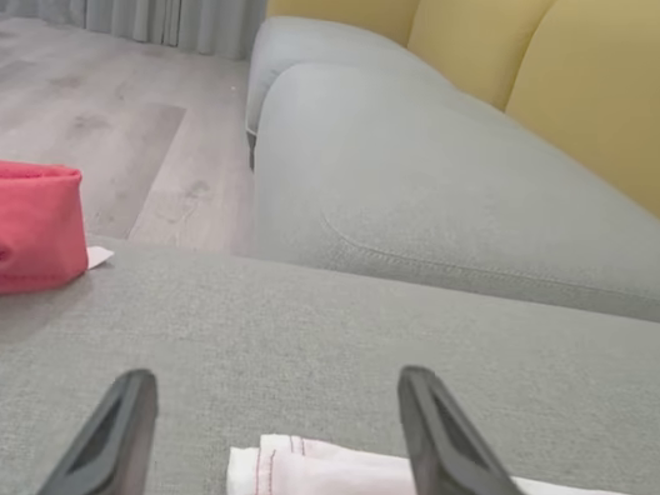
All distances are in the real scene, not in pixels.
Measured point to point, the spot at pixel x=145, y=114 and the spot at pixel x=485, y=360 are 7 ft apart.
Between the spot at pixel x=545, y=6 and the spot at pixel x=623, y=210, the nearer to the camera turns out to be the spot at pixel x=623, y=210.
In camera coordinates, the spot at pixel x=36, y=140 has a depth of 6 ft.
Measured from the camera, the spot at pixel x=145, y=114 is 7 ft away.
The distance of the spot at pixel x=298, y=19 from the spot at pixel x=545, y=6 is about 4 ft.
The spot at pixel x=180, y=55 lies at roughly 11 ft from the camera.
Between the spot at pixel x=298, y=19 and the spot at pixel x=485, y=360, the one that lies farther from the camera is the spot at pixel x=298, y=19.
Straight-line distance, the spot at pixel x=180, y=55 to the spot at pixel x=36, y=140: 6 ft.
